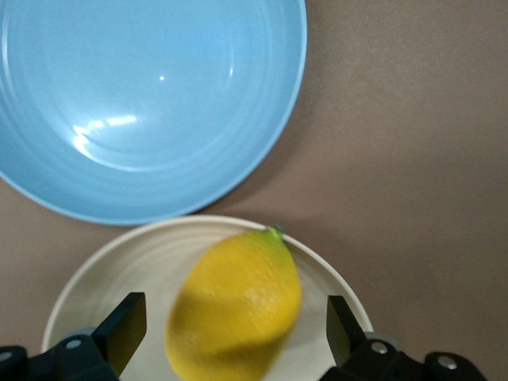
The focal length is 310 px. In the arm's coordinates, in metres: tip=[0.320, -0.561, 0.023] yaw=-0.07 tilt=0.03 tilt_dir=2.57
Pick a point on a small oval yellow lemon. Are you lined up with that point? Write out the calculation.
Small oval yellow lemon: at (236, 313)
Where the gripper would land: (237, 310)
Offset right in the picture ≈ 0.003 m
Offset up in the picture ≈ 0.013 m
Picture right, in the arm's axes = (cos(yaw), sin(yaw)) = (cos(-0.07), sin(-0.07)) = (0.998, -0.070)
Picture up, in the arm's axes = (-sin(yaw), cos(yaw)) = (0.070, 0.998)
Move = offset right × picture right + offset up × picture up = 0.003 × (0.998, -0.070) + 0.013 × (0.070, 0.998) = (0.004, 0.013) m
Goal = tip + move = (0.320, -0.561) + (0.004, 0.013) = (0.324, -0.548) m
Length of the move = √(0.004² + 0.013²) = 0.014 m
Lined up (within 0.02 m)? 0.014 < 0.02, so yes
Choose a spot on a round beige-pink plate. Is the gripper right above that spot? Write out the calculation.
Round beige-pink plate: at (152, 262)
Where the gripper would land: (237, 310)
Offset right in the picture ≈ -0.051 m
Offset up in the picture ≈ 0.022 m
Picture right, in the arm's axes = (cos(yaw), sin(yaw)) = (cos(-0.07), sin(-0.07)) = (0.998, -0.070)
Picture up, in the arm's axes = (-sin(yaw), cos(yaw)) = (0.070, 0.998)
Move = offset right × picture right + offset up × picture up = -0.051 × (0.998, -0.070) + 0.022 × (0.070, 0.998) = (-0.049, 0.026) m
Goal = tip + move = (0.320, -0.561) + (-0.049, 0.026) = (0.271, -0.535) m
Length of the move = √((-0.049)² + 0.026²) = 0.055 m
Lined up (within 0.02 m)? 0.055 ≥ 0.02, so no
